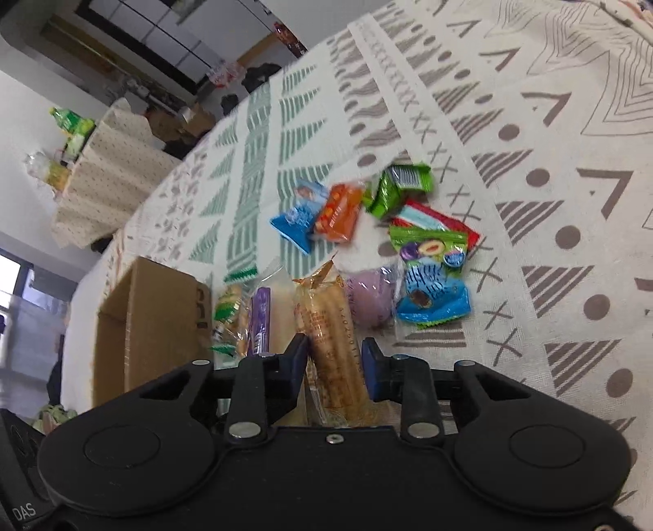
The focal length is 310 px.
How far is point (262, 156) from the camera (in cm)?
38.2
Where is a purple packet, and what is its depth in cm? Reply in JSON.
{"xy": [261, 301], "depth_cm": 19.6}
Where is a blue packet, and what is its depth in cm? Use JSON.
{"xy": [296, 224], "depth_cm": 25.6}
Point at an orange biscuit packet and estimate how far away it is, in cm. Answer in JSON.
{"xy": [336, 220], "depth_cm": 23.5}
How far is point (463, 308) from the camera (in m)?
0.164
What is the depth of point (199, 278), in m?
0.363
